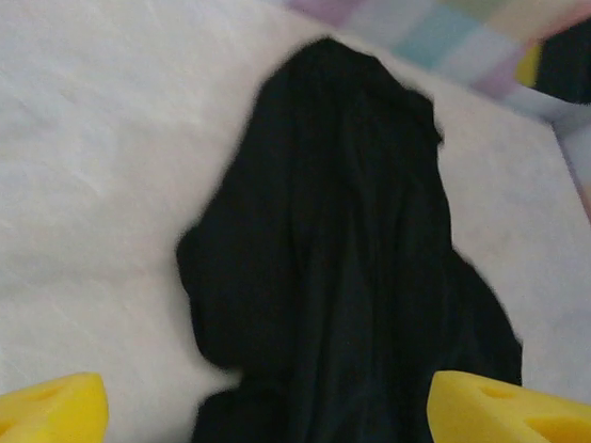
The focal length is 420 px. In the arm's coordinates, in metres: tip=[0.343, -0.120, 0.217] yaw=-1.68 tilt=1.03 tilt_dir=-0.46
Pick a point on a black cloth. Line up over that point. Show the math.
Black cloth: pixel (355, 266)
Going straight down, the gripper lands at: (102, 432)
Offset right in the image ≈ 0.176 m
Offset up in the image ≈ 0.127 m
Image right, in the arm's axes = (cos(yaw), sin(yaw)) = (cos(-1.68), sin(-1.68)) = (-0.109, -0.994)
Image up, in the arm's axes = (-sin(yaw), cos(yaw)) = (0.994, -0.109)
Move = offset right × image right + offset up × image up = 0.176 × (-0.109, -0.994) + 0.127 × (0.994, -0.109) = (0.107, -0.189) m
Goal = tip + move = (0.343, -0.120) + (0.107, -0.189) = (0.450, -0.309) m
Length of the move = √(0.107² + (-0.189)²) = 0.217 m
Lined up already (within 0.02 m)? 0.217 ≥ 0.02, so no
